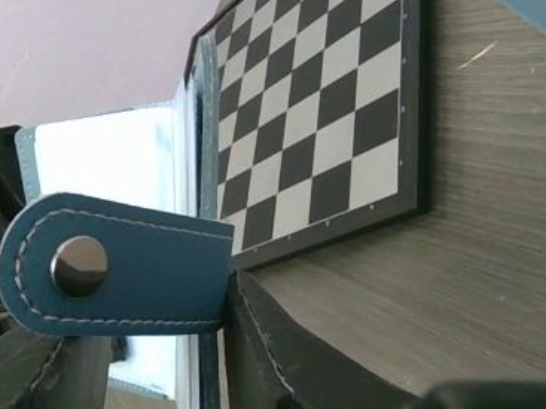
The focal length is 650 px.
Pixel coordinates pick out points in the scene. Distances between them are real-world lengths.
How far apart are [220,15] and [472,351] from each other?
0.461 metres

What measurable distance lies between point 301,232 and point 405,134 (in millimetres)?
90

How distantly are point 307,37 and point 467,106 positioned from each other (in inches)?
6.58

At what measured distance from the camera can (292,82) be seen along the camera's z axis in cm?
49.5

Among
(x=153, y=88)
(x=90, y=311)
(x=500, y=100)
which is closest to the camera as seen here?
(x=90, y=311)

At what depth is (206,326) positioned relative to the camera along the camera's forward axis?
0.121 metres

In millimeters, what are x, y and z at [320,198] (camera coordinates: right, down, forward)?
(28, -4, 413)

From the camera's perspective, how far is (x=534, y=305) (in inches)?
11.73

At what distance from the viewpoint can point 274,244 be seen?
0.434 m

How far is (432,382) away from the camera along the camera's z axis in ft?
1.058

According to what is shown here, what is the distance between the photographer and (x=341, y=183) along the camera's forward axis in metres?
0.400

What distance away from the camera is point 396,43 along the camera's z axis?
0.411 m

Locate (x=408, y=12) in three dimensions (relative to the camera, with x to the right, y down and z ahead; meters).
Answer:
(0.082, -0.119, 0.414)

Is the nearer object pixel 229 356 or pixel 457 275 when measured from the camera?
pixel 229 356

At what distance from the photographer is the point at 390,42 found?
41.8 cm

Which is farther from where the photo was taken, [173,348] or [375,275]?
[375,275]

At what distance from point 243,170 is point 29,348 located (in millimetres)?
419

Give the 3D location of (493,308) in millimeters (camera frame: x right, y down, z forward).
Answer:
(100, 48, 312)

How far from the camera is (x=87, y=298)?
10.0 cm

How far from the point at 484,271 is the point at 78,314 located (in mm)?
259

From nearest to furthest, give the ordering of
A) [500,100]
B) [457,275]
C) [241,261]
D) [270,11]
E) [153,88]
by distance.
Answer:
[457,275] < [500,100] < [241,261] < [270,11] < [153,88]

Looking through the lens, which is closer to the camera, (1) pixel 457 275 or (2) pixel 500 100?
(1) pixel 457 275

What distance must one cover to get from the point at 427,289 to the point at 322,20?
24.0cm
